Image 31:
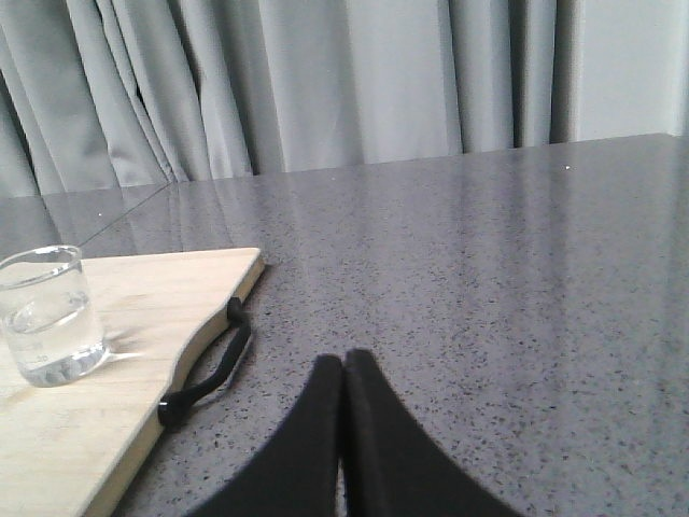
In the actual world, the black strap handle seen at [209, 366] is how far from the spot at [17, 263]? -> 11.6cm
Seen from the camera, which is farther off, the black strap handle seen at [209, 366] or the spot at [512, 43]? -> the spot at [512, 43]
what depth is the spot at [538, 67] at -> 67.5cm
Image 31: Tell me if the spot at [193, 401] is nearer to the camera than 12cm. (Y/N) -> N
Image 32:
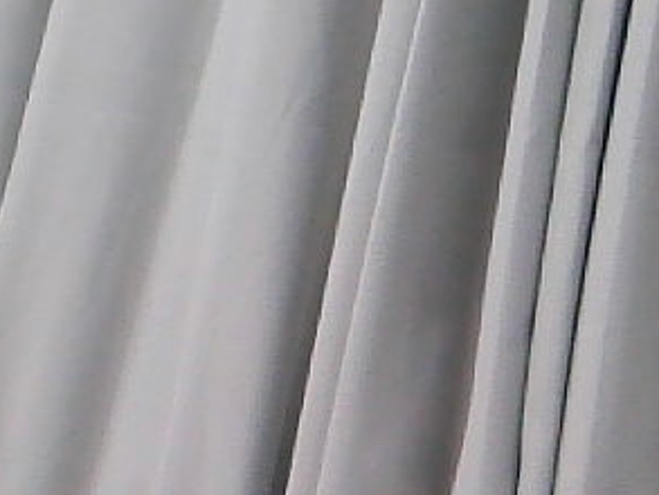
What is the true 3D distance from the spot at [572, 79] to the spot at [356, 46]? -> 17.8cm
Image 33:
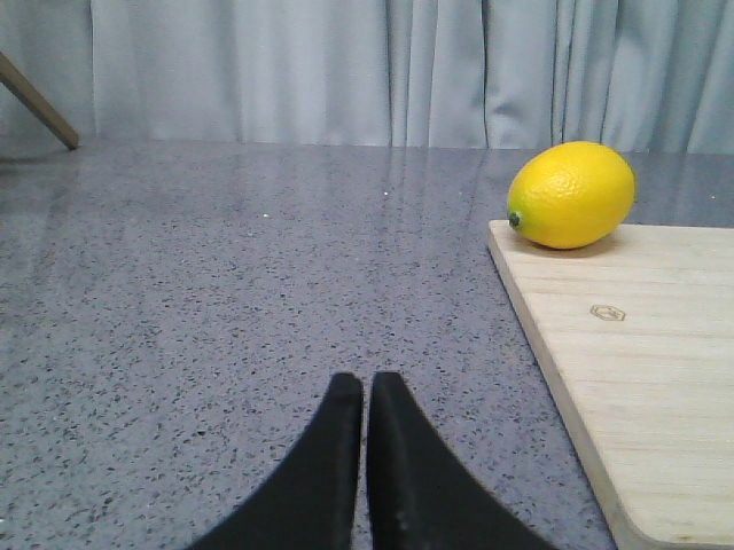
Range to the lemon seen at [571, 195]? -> 33.8cm
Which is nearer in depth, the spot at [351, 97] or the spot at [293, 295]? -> the spot at [293, 295]
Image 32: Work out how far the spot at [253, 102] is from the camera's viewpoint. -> 77.1cm
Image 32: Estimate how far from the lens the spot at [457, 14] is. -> 69.2cm
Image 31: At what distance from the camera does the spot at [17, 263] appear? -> 28.5cm
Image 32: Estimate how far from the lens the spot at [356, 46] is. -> 76.8cm
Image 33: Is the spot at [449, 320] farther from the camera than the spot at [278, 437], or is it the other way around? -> the spot at [449, 320]
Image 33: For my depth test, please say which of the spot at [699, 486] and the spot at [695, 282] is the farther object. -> the spot at [695, 282]
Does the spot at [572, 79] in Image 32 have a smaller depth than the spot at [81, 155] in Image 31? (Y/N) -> Y
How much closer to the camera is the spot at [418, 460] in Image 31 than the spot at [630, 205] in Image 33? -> 28.6cm
